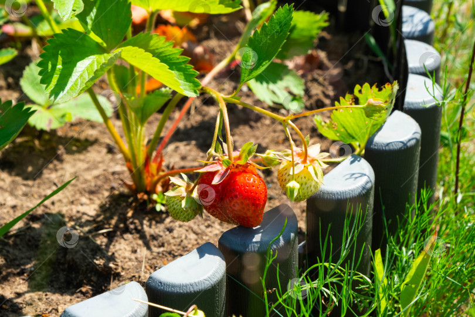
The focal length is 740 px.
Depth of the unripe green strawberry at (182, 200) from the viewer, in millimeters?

352mm from the camera.

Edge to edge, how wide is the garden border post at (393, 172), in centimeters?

About 3cm.

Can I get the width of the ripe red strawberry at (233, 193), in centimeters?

Probably around 4cm.

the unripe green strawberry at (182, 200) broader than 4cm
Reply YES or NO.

NO.

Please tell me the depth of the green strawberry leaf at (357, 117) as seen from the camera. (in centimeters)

It's 39cm away.

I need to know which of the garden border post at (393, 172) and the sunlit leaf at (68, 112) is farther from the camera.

Probably the sunlit leaf.

